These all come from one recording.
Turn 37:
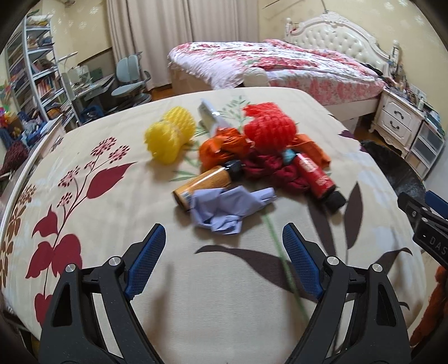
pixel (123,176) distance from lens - 19.3 cm.
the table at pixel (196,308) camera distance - 9.8 cm.
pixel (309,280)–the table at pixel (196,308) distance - 8.0 cm.
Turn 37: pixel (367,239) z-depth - 11.7 cm.
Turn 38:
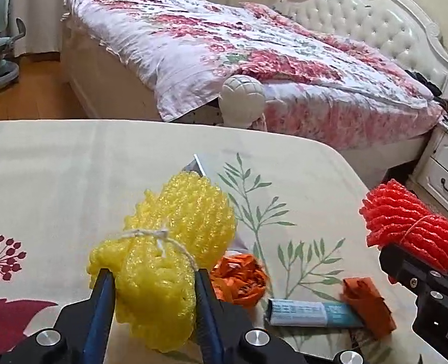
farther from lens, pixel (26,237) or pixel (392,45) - Pixel (392,45).
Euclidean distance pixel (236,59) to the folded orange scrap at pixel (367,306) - 61.0 cm.
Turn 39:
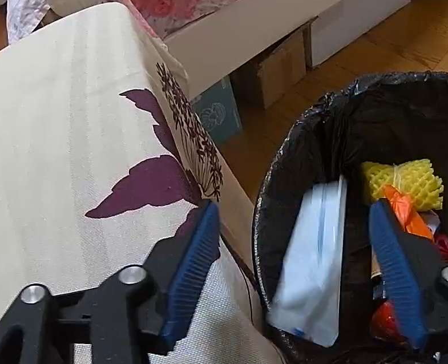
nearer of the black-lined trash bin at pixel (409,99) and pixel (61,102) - Pixel (61,102).
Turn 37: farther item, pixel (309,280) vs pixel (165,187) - Pixel (165,187).
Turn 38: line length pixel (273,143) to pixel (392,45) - 221.0 cm.
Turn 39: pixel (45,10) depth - 46.0 cm.
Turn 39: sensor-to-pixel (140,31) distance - 26.9 cm.
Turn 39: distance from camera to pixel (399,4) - 114.8 cm.
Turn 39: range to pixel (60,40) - 25.6 cm.
